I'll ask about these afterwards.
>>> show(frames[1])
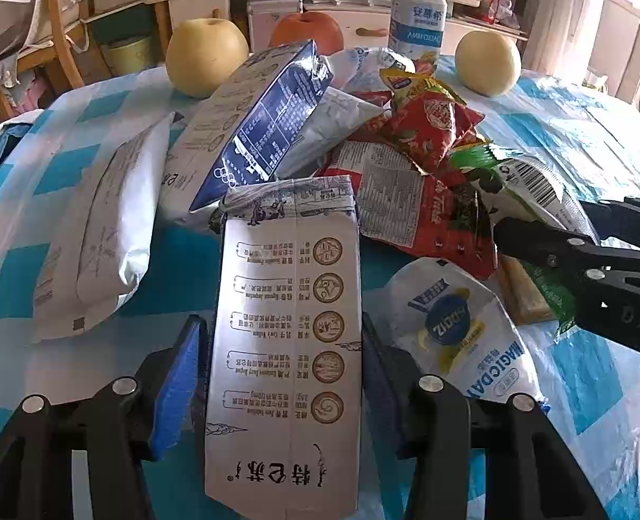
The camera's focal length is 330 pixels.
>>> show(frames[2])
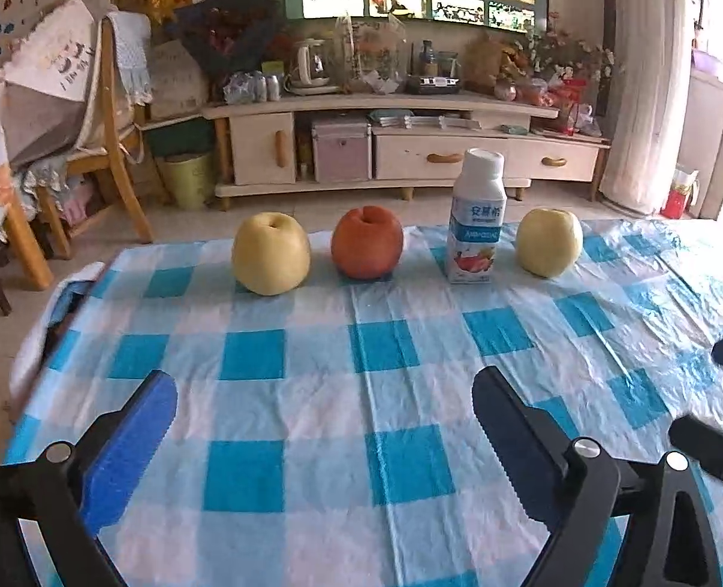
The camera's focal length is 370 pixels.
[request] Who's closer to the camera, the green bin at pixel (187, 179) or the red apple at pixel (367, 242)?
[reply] The red apple
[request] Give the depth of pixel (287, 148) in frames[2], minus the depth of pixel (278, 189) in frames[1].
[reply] 1158 mm
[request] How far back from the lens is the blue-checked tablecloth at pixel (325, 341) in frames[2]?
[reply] 319 mm
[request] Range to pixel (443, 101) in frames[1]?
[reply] 181 mm
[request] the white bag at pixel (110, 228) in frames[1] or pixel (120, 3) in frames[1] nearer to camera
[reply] The white bag at pixel (110, 228) in frames[1]
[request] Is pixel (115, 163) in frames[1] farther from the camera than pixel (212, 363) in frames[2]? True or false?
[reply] False
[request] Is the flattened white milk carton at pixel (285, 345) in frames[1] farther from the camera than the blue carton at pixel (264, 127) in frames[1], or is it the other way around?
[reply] The blue carton
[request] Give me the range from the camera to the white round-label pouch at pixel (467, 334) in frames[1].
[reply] 128 mm
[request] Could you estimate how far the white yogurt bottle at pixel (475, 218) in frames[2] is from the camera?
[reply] 334 mm
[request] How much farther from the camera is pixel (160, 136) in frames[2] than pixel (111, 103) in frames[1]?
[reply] 976 mm
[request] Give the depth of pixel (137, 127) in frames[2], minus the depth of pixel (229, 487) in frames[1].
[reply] 1110 mm
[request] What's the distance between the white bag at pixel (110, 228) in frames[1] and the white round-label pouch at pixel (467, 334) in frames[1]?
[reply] 158 mm
